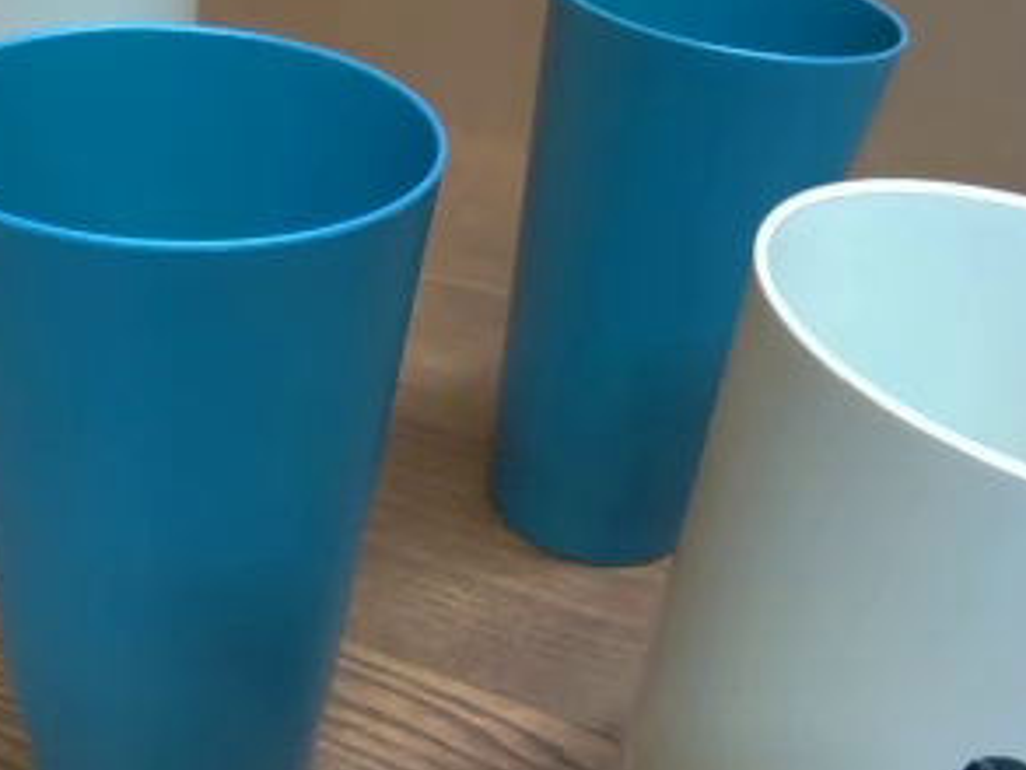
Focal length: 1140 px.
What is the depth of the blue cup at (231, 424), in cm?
24.6
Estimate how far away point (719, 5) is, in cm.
32.0
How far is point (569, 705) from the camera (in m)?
0.309
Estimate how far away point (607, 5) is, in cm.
31.7
